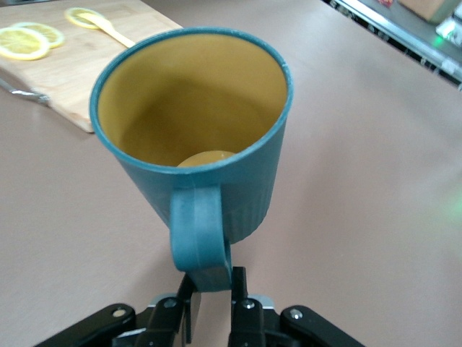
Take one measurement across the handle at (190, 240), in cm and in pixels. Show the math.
Real size ≈ 1.7 cm
Opposite edges: (170, 242), (223, 237)
Size in pixels = √((223 − 170)² + (242 − 237)²) = 53 px
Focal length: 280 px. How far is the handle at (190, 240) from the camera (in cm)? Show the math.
Depth = focal length × real size ÷ size in pixels = 280 × 1.7 ÷ 53 = 9.0 cm
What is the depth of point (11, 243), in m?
0.231
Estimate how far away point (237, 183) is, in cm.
10.2
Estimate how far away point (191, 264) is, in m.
0.089
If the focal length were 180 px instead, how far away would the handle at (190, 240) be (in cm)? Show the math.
Depth = focal length × real size ÷ size in pixels = 180 × 1.7 ÷ 53 = 5.8 cm
